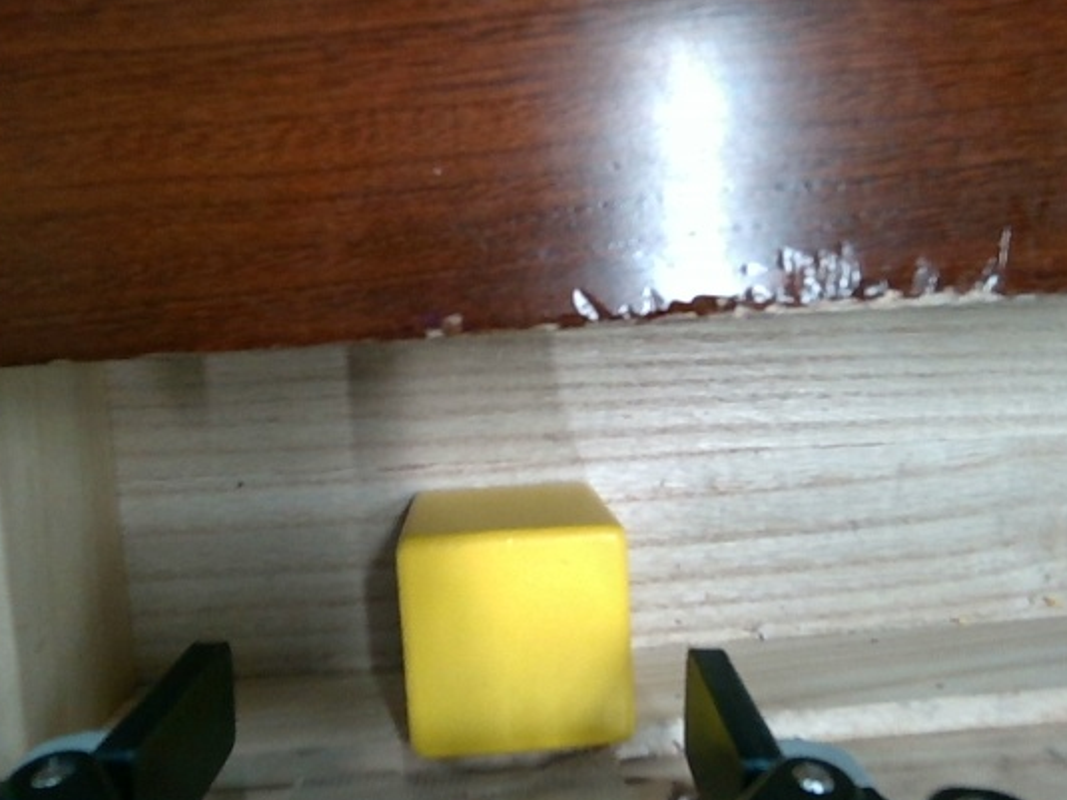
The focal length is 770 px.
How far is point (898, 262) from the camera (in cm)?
12.8
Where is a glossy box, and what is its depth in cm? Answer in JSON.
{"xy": [691, 92], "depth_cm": 12.4}
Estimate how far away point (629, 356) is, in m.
0.216
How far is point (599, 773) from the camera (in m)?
0.173
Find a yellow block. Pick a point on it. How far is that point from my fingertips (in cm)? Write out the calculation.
Where the fingertips would meet: pixel (466, 667), depth ~ 16.4 cm
Yellow block: pixel (513, 615), depth ~ 16.9 cm
Forward = object depth - fingertip depth = 16.9 - 16.4 = 0.5 cm
Right of the fingertips ~ 1.0 cm
Down from the fingertips ~ -0.9 cm
Total distance = sqrt(forward**2 + right**2 + down**2) = sqrt(0.5**2 + 1.0**2 + (-0.9)**2) = 1.4 cm
